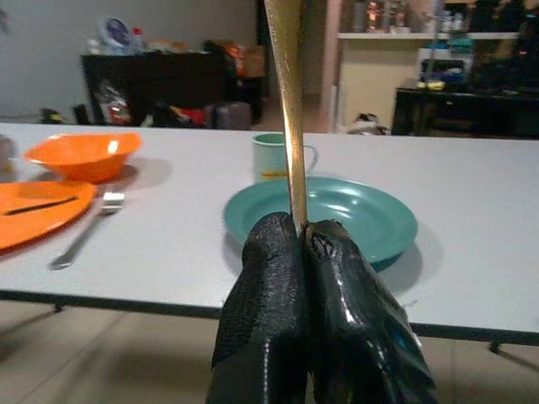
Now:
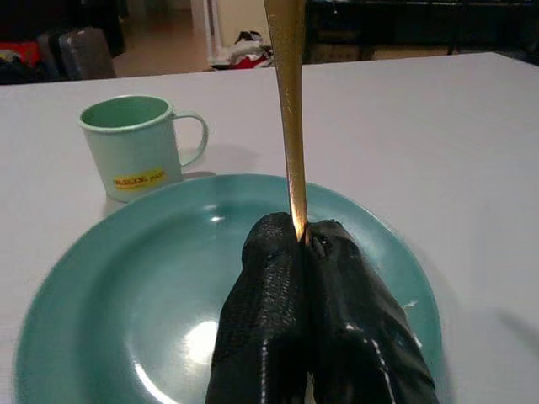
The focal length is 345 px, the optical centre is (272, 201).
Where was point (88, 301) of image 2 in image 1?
[245, 212]
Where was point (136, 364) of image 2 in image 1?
hidden
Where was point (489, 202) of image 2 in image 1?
[505, 224]
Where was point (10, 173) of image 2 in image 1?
[202, 168]
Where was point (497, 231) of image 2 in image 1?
[500, 238]
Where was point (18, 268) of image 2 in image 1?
[209, 203]
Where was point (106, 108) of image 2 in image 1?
[264, 136]
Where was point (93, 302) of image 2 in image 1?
[247, 213]
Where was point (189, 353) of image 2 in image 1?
hidden
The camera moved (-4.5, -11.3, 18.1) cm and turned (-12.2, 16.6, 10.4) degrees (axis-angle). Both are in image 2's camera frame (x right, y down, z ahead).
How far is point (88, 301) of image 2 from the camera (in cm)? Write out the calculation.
Same point in image 1: (245, 212)
Lens distortion: small
Without the rotation = (245, 212) rotated by (12.2, -16.6, -10.4) degrees = (134, 151)
Parallax in y = 151 - 301 = -150 px
Pixels from centre = 151 - 201 = -50 px
Depth = (focal length × move down - pixels from centre × move ahead) / parallax = (345 × (-11.3) - (-50) × 18.1) / (-150) = (-3898.5 - (-905)) / (-150) = -2993.5 / (-150) = 20.0 cm
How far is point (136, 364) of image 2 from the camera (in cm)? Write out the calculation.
Same point in image 1: hidden, so can't triangulate
Estimated depth ≈ 18.4 cm
